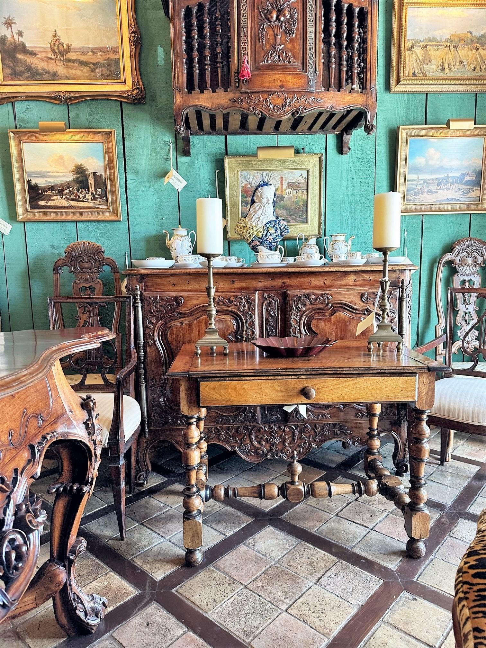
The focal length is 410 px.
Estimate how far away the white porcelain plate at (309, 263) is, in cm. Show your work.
Endpoints: (291, 264), (326, 262)
True span ≈ 21.6 cm
Span in the image = sqrt((326 - 291)^2 + (264 - 262)^2) = 35 px
Depth = focal length * true span / span in the image = 410 * 21.6 / 35 = 253.0 cm
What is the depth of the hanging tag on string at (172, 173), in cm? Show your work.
Endpoints: (169, 139), (185, 185)
True span ≈ 34.5 cm
Span in the image = sqrt((185 - 169)^2 + (185 - 139)^2) = 49 px
Depth = focal length * true span / span in the image = 410 * 34.5 / 49 = 288.7 cm
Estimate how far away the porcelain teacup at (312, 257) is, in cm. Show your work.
Endpoints: (296, 257), (324, 257)
True span ≈ 17.8 cm
Span in the image = 324 - 296 = 28 px
Depth = focal length * true span / span in the image = 410 * 17.8 / 28 = 260.6 cm
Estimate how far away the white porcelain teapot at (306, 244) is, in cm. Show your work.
Endpoints: (296, 236), (319, 236)
True span ≈ 15.0 cm
Span in the image = 319 - 296 = 23 px
Depth = focal length * true span / span in the image = 410 * 15.0 / 23 = 267.4 cm
